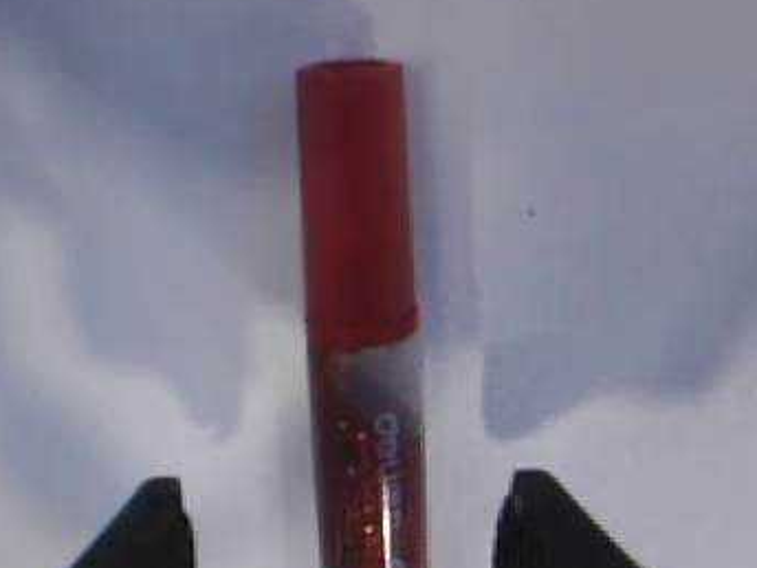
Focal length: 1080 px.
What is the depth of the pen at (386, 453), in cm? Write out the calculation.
Real span ≈ 1.4 cm
Opposite edges: (316, 456), (424, 452)
Apparent span = √((424 − 316)² + (456 − 452)²) = 108 px
Distance from the camera = focal length × real span ÷ apparent span = 1080 × 1.4 ÷ 108 = 14.0 cm
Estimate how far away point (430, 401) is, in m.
0.14
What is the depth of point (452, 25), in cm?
12.9
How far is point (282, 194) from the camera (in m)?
0.14
